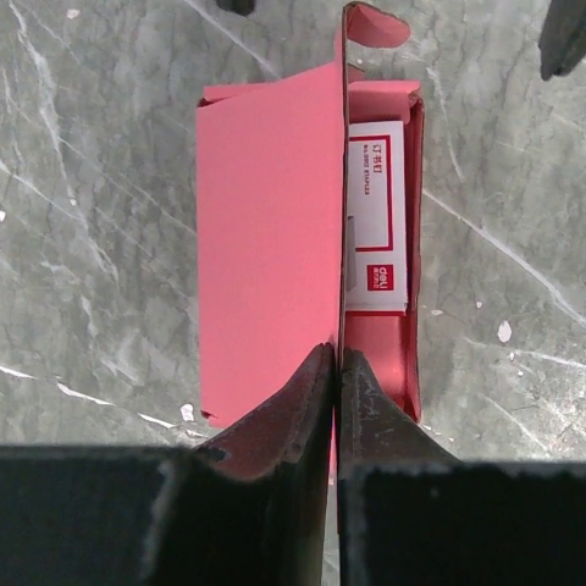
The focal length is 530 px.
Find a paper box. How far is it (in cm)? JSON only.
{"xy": [270, 125], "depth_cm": 15.7}
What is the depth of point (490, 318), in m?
0.216
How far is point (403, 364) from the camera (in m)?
0.210
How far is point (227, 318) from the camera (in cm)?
17.3
